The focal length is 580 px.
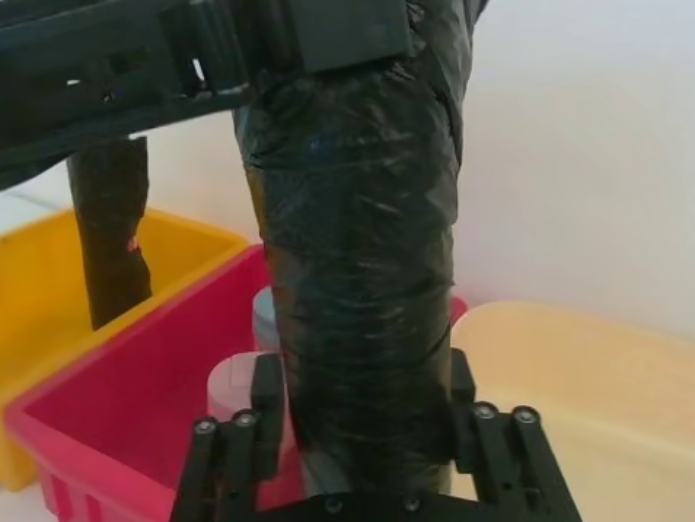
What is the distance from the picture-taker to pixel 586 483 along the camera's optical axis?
353 millimetres

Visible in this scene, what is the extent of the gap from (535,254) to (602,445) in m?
0.13

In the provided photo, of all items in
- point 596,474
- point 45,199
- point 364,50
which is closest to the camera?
point 364,50

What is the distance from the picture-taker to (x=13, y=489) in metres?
0.32

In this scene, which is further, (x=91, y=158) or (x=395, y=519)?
(x=91, y=158)

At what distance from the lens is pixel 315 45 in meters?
0.11

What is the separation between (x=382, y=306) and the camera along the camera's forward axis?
0.14m

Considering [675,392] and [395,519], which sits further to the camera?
[675,392]

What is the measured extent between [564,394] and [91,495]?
0.979ft

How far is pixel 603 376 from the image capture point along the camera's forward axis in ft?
1.26

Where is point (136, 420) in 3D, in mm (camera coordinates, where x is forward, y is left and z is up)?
(361, 134, -101)

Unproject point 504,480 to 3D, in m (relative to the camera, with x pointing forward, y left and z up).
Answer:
(0.135, -0.036, -0.051)

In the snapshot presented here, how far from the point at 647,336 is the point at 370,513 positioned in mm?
314

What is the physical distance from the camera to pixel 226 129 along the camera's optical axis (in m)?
0.49

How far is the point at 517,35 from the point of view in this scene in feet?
1.17

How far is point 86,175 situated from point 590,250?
13.72 inches

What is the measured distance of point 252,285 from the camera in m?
0.45

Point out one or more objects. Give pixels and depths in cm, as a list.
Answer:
- bag [357, 231]: 11.5 cm
